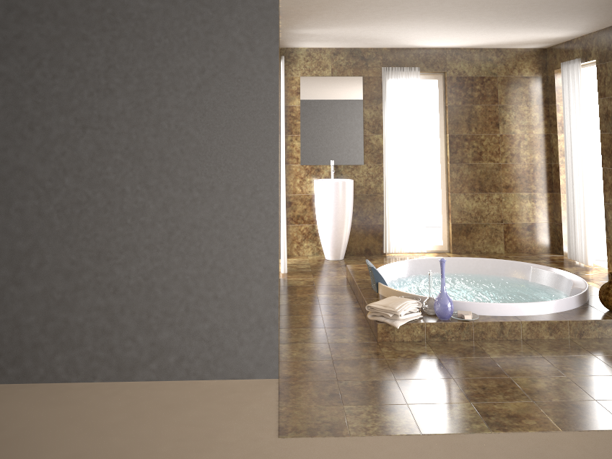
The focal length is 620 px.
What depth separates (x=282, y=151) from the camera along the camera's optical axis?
21.3ft

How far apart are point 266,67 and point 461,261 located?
3.48 m

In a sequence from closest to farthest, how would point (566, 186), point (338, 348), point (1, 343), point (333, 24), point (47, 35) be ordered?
point (47, 35) < point (1, 343) < point (338, 348) < point (333, 24) < point (566, 186)

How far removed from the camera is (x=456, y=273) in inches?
250

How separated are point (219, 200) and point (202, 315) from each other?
66 centimetres

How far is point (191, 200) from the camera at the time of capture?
12.4 feet

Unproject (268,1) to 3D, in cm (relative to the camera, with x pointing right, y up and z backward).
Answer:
(-23, 137, -363)

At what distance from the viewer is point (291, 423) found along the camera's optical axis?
337 cm

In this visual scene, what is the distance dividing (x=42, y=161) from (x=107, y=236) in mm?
590

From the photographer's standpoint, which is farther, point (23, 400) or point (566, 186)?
point (566, 186)

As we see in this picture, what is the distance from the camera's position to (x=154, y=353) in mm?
3899

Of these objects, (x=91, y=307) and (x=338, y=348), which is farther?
(x=338, y=348)

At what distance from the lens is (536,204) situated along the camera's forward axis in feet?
25.5

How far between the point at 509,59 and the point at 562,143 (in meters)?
1.18

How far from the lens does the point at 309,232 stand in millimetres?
7703

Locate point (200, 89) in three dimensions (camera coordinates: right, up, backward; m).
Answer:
(-0.64, 0.83, -3.69)

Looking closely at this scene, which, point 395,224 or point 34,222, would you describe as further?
point 395,224

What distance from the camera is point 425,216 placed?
10.4 m

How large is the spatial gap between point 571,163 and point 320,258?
10.0ft

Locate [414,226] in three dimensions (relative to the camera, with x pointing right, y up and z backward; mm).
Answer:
(1303, 41, -7719)

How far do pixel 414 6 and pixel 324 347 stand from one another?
110 inches

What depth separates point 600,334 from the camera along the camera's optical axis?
464 cm

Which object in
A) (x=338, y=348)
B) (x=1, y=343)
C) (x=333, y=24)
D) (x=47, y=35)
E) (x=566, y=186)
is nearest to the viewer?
(x=47, y=35)
